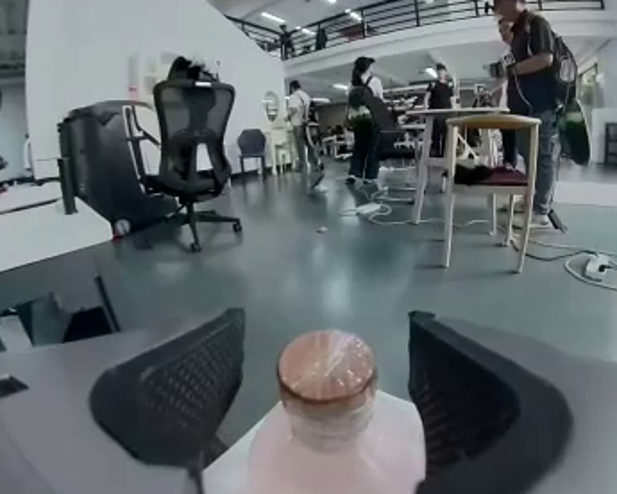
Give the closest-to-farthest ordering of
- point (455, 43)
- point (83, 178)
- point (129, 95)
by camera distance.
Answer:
point (83, 178) < point (129, 95) < point (455, 43)

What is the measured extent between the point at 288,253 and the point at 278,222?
59.3 cm

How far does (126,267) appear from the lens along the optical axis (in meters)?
1.483

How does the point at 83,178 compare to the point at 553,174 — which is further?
the point at 83,178

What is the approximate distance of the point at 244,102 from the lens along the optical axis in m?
3.912

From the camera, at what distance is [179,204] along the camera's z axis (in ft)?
7.714

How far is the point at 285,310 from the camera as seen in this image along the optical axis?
3.585 ft

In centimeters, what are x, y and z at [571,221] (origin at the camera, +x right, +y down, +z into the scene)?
(186.9, -7.3, 145.9)

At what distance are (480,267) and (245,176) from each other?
12.977 ft

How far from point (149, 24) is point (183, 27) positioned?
20.50 inches

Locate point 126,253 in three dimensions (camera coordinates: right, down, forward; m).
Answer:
(-1.231, 0.091, 1.683)

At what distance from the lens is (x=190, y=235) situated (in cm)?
196.3

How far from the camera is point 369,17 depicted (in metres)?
4.967

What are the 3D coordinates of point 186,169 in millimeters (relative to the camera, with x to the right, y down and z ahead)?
(-752, -448, 1532)

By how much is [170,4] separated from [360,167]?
11.435 ft

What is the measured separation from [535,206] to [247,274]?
5.980 ft

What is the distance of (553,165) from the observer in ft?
4.157

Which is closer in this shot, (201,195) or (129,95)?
(201,195)

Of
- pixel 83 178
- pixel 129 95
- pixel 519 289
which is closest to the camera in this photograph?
pixel 519 289

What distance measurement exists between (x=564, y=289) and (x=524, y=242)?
10.45 inches

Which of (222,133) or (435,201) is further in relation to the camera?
(435,201)

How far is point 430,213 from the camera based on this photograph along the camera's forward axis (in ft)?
6.401

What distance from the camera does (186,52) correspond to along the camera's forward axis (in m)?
2.924
